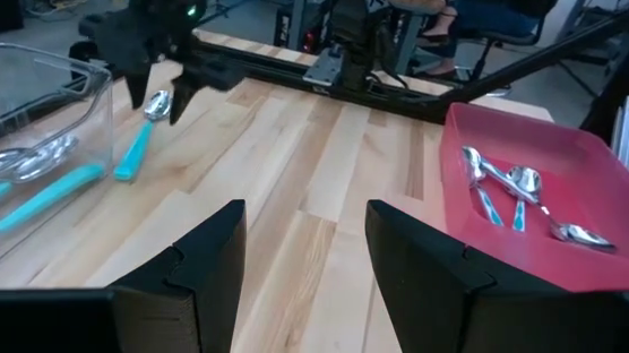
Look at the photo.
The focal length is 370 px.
The spoon near 157,110 is positioned to the gripper's left.
The sideways correction needed to align the end effector with the teal-striped handle near 86,172 is 20.4 cm left.
The photo places the spoon near 157,110 at a depth of 50.5 cm.
To be level with the teal-striped handle near 86,172, the gripper must still advance 25.0 cm.
